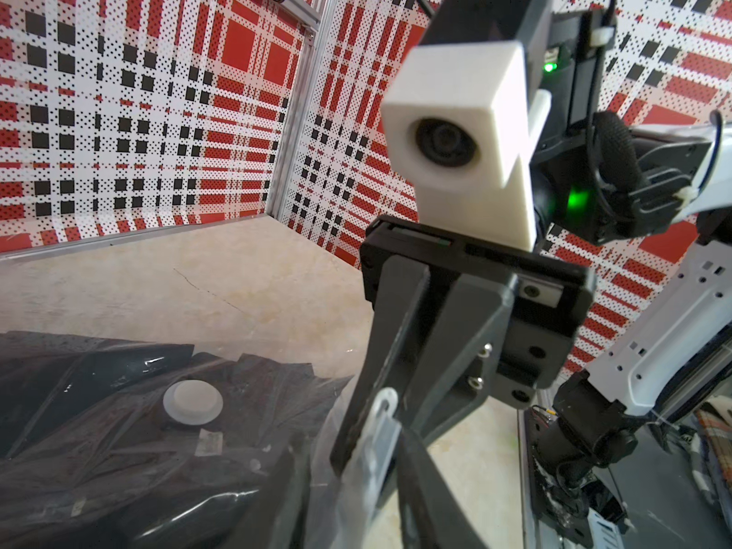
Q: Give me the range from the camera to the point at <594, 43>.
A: 14.5 centimetres.
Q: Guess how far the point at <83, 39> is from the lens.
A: 39.1 centimetres.
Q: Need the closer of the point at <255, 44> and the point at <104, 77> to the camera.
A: The point at <104, 77>.
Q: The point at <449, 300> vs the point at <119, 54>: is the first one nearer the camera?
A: Yes.
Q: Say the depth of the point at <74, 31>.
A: 37.9 centimetres.
